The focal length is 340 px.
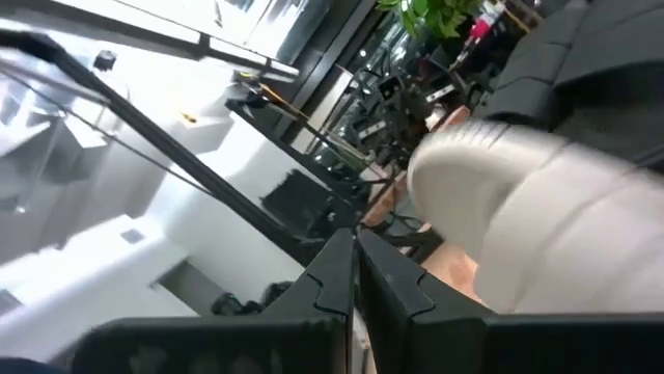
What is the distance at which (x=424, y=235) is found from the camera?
0.760 m

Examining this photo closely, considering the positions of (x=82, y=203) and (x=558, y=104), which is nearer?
(x=558, y=104)

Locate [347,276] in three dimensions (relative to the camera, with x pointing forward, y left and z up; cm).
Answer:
(7.3, -0.4, -2.0)

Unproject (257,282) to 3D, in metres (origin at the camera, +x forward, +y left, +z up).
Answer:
(4.665, 0.997, -1.348)

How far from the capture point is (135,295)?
4036mm

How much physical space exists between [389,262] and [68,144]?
110.81 inches

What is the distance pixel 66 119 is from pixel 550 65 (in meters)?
2.630

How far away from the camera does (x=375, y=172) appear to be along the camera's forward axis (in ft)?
7.303

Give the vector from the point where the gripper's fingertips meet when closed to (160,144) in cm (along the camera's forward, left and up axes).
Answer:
(70.3, 42.0, 11.4)

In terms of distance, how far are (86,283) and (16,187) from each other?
211.6 centimetres

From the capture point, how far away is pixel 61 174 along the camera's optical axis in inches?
93.69

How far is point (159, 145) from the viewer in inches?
32.01

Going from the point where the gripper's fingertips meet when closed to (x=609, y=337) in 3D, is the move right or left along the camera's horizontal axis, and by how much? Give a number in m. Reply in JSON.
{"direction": "right", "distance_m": 0.020}

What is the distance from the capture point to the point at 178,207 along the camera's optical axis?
473.5 centimetres

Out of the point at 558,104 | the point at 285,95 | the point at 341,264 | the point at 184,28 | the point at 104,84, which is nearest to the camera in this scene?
the point at 341,264

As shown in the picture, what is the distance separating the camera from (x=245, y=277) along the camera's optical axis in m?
4.697

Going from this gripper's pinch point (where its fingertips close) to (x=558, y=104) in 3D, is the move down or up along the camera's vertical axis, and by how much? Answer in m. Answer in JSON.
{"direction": "up", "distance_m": 0.072}

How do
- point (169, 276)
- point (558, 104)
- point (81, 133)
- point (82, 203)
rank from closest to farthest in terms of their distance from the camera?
point (558, 104) → point (81, 133) → point (82, 203) → point (169, 276)

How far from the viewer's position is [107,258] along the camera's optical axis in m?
4.178

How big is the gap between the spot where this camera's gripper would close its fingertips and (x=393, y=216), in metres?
1.753

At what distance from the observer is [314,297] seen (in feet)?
0.208

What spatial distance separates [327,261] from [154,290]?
493.1cm

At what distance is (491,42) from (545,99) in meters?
4.338

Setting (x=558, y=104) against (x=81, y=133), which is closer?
(x=558, y=104)

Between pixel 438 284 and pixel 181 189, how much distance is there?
16.530 feet

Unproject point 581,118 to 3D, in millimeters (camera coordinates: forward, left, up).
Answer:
(214, -161, 42)
